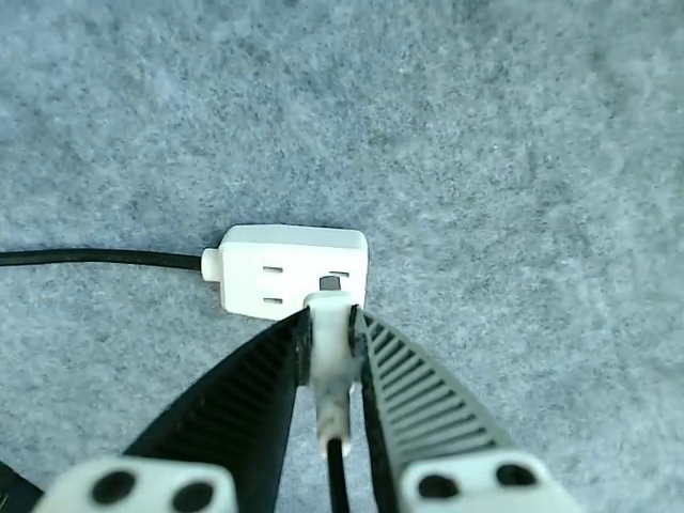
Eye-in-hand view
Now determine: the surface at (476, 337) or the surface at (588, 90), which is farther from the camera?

the surface at (476, 337)

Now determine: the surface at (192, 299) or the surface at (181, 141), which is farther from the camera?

the surface at (192, 299)

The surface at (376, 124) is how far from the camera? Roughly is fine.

159mm

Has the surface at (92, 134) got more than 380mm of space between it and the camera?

no

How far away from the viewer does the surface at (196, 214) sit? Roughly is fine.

169mm

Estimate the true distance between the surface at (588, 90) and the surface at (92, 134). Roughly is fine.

160mm

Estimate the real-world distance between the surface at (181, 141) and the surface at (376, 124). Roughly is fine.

64mm

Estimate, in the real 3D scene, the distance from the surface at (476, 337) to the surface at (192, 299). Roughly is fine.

114mm

